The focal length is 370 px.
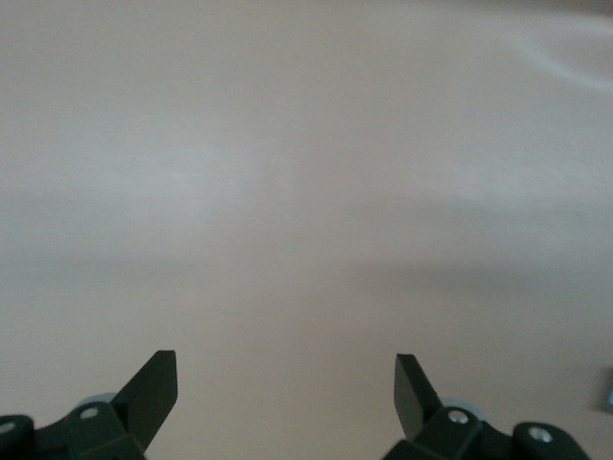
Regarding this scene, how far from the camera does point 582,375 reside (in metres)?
0.495

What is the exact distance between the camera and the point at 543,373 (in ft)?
1.631

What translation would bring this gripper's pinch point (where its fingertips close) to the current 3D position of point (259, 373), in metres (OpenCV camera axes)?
(-0.060, 0.131, 0.351)

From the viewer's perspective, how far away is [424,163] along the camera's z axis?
0.480 m

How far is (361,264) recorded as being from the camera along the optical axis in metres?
0.495

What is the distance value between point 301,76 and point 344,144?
0.338 feet

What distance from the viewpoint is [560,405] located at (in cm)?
50.0

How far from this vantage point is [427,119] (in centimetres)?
47.4

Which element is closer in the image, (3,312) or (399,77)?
(399,77)

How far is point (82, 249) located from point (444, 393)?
53.6cm

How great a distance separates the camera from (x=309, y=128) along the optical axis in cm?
48.2

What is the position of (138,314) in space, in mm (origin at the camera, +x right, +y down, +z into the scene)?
(-238, 112, 514)

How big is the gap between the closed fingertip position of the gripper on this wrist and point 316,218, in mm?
339

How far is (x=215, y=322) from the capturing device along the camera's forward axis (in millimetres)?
511

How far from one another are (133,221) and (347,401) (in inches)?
15.08

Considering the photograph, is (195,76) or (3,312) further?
(3,312)

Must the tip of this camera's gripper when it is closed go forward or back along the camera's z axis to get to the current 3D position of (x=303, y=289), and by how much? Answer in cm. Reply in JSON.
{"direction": "forward", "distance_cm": 33.7}

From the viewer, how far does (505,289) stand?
1.607 feet

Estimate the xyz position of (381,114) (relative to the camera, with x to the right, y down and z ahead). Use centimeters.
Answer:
(9.3, -15.4, 47.6)

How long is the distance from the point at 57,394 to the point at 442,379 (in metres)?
0.547

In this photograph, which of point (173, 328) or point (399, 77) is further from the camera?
point (173, 328)

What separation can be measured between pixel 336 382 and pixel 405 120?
0.364 m

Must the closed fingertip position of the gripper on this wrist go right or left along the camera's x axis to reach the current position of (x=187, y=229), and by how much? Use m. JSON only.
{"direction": "left", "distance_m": 0.155}

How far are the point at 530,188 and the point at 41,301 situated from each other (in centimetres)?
68.1

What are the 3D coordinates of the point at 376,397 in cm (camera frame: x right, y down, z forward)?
(9.3, 22.6, 51.1)
